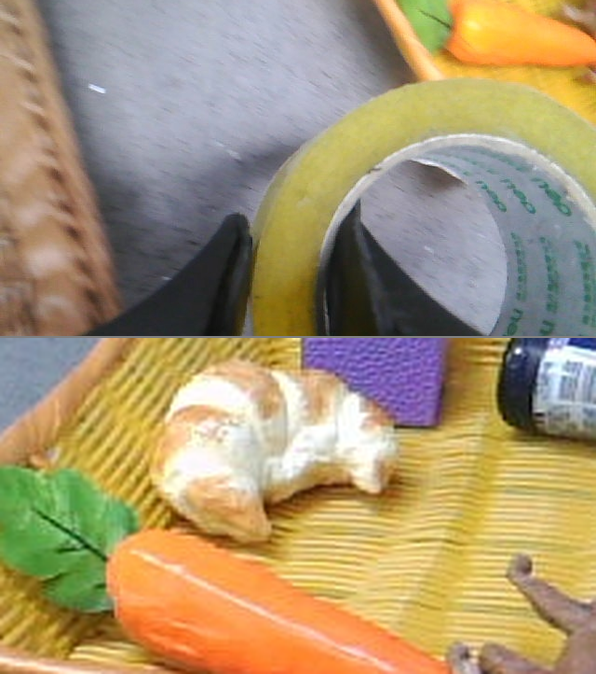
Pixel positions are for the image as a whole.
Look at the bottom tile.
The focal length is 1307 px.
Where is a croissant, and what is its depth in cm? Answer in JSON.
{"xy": [262, 435], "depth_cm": 51.2}
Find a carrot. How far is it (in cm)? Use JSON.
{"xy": [246, 614], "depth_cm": 40.3}
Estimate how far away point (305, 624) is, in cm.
39.6
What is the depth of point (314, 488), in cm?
54.7
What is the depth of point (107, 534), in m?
0.444
